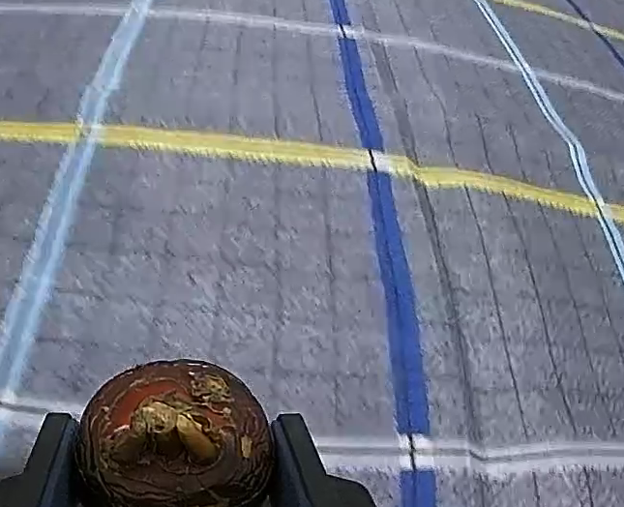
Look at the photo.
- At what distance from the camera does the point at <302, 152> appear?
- 8.3 inches.
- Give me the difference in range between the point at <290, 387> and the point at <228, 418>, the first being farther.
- 1.7 inches.
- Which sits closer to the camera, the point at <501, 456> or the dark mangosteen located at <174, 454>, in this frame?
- The dark mangosteen located at <174, 454>.
